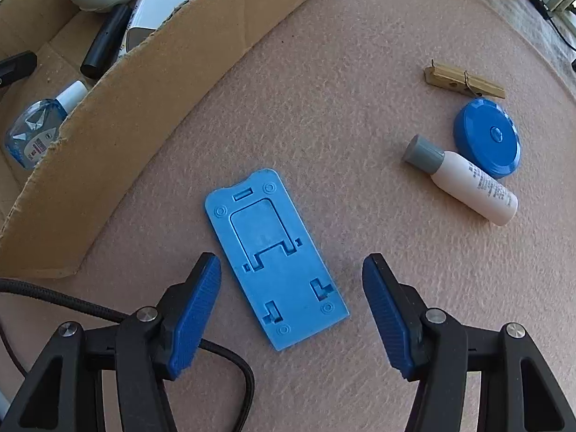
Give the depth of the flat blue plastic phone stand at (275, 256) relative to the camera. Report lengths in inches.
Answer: It's roughly 5 inches from the lens.
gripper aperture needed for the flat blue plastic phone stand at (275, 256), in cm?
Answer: 4 centimetres
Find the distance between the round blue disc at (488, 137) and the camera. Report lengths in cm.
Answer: Depth: 13 centimetres.
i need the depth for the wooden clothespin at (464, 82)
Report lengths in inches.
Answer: The wooden clothespin at (464, 82) sits about 6 inches away.
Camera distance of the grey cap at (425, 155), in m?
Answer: 0.13 metres from the camera.
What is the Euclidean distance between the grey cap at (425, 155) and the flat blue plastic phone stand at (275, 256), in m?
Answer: Somewhere around 0.08 metres.
